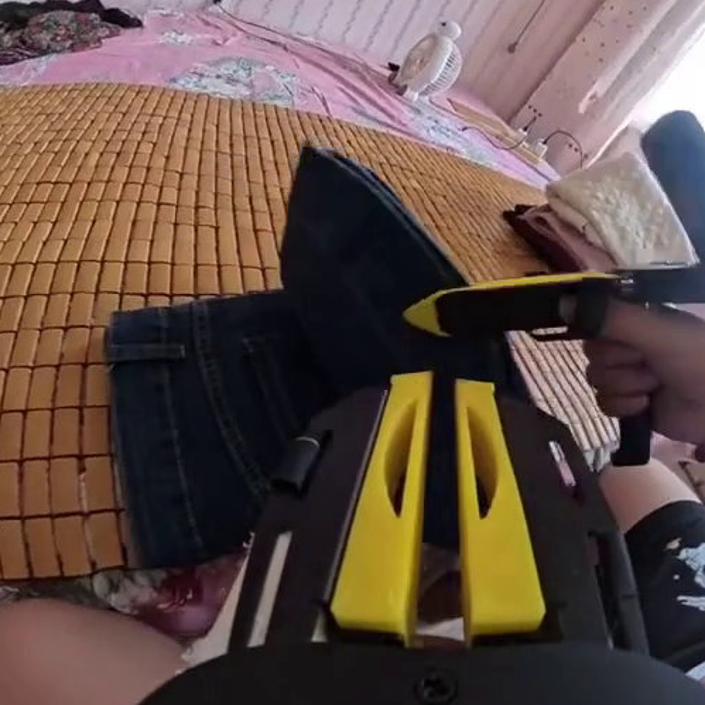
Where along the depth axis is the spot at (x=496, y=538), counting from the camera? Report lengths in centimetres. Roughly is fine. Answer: 7cm
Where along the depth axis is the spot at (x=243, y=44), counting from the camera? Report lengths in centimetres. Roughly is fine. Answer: 108cm
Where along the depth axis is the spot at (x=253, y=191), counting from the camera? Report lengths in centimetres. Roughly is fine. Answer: 53cm
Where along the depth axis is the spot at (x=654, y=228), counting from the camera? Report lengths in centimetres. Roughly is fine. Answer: 62cm
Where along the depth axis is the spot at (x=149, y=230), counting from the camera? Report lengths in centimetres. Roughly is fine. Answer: 41cm
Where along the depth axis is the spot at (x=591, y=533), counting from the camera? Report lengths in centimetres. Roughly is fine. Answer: 6cm
